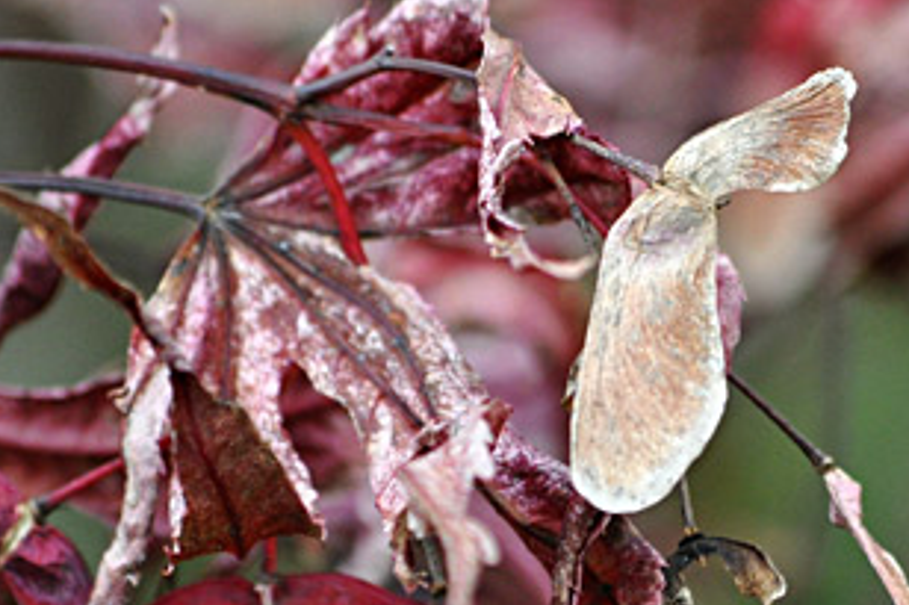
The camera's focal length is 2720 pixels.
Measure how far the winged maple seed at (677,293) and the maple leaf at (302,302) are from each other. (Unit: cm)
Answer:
3.1 cm
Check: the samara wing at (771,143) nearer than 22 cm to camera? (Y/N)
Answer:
Y
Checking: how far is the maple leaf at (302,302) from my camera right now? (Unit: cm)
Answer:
18.3 cm
